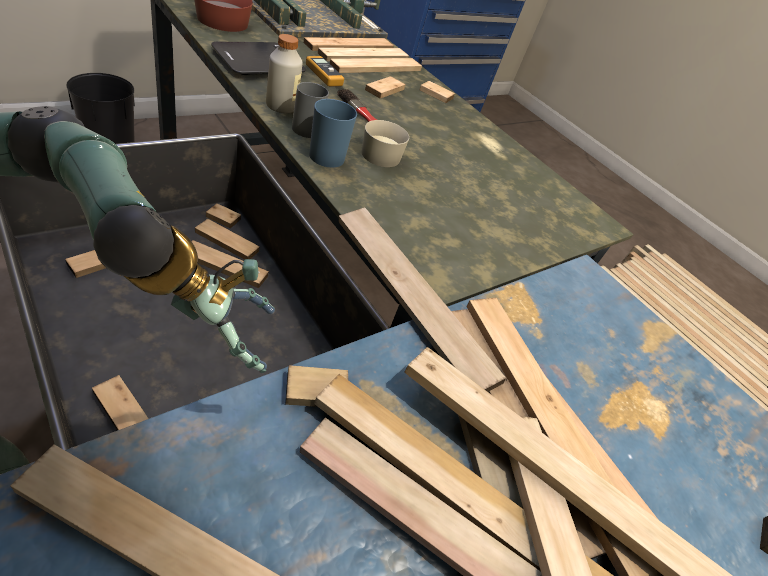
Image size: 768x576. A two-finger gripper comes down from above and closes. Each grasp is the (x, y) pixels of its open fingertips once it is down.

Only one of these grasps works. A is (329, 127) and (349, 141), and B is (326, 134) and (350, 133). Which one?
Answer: A

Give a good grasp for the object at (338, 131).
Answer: [[310, 121], [354, 134]]

